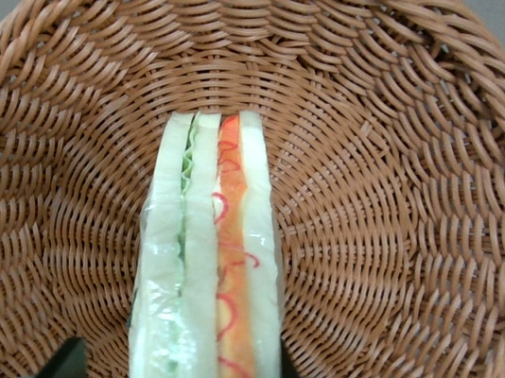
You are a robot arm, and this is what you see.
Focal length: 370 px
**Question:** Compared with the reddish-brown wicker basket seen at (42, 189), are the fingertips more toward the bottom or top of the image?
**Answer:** bottom

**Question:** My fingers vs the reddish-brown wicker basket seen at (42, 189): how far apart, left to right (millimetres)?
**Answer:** left: 81

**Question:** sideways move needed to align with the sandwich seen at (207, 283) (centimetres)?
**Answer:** right: 1.3

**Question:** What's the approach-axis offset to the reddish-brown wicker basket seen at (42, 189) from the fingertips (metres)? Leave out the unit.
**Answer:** 0.058

